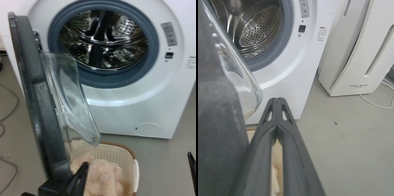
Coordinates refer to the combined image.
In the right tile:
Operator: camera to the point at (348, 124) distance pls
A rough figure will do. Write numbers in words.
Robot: Eight hundred seventy-three millimetres.
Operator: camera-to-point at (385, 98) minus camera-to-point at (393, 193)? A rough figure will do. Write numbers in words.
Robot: Five hundred forty-six millimetres.
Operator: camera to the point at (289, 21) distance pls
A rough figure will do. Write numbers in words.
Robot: Four hundred thirty-nine millimetres.
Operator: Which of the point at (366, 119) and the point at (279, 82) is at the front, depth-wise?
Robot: The point at (279, 82).
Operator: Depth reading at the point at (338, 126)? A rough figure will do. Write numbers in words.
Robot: Eight hundred forty-four millimetres.
